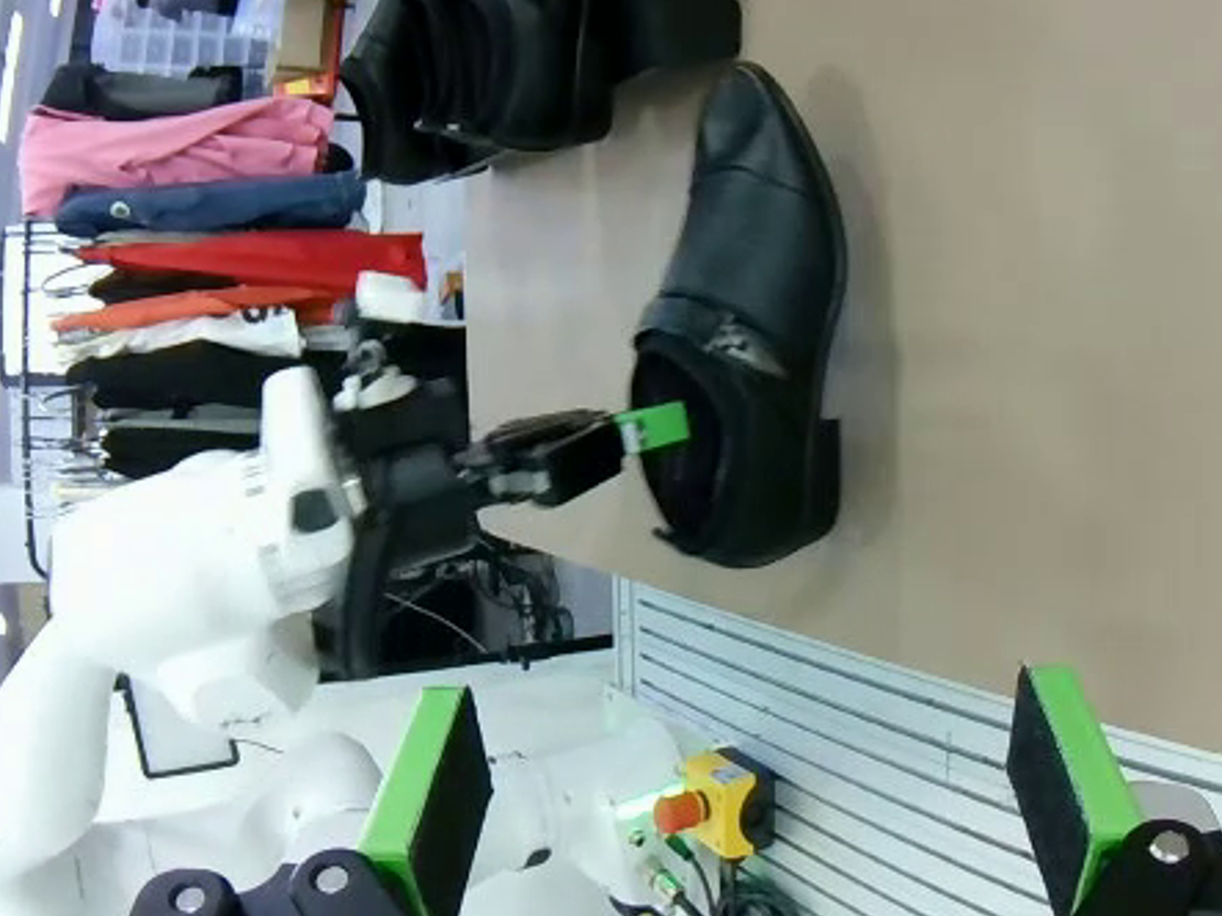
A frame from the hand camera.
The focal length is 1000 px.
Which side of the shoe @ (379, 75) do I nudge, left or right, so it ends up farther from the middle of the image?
Right.

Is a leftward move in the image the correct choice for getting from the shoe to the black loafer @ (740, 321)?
No.

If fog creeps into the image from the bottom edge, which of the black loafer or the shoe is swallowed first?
The black loafer.

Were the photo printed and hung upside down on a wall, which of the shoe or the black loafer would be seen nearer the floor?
The shoe.

